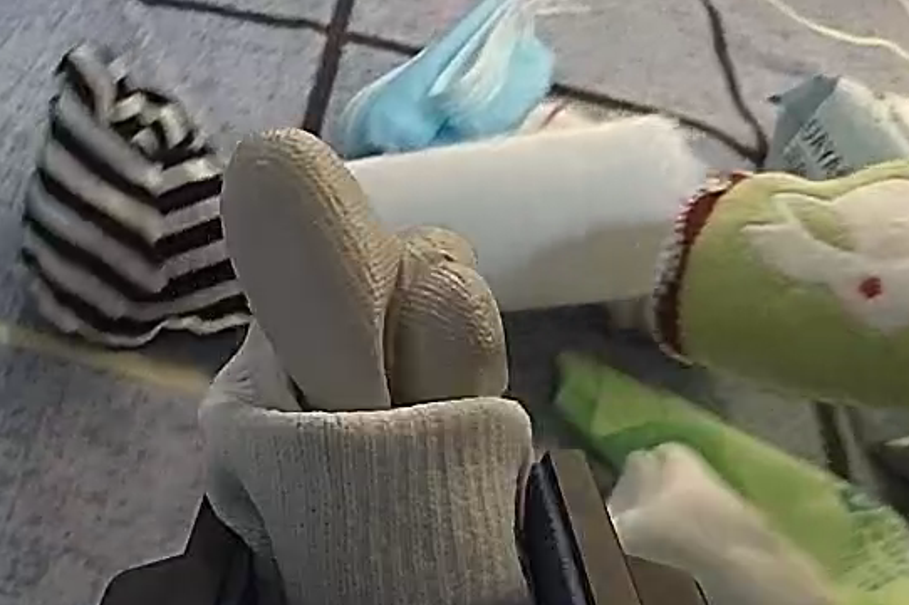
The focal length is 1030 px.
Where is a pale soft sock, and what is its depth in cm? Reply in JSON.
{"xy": [364, 438], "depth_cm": 9.5}
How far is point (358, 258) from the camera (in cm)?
10.5
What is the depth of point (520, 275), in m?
0.25
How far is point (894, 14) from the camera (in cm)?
55.1
